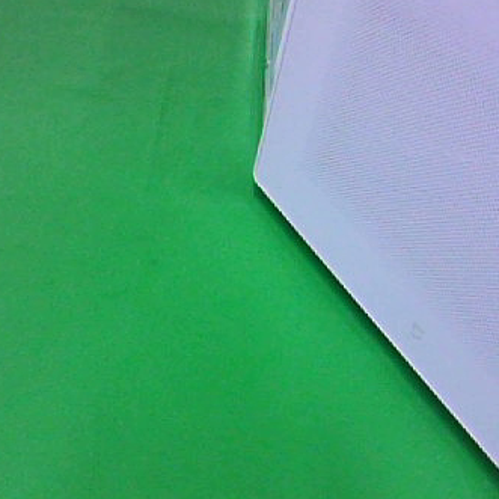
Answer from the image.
Straight-line range from the fingertips to the green cloth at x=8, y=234: 40 cm.
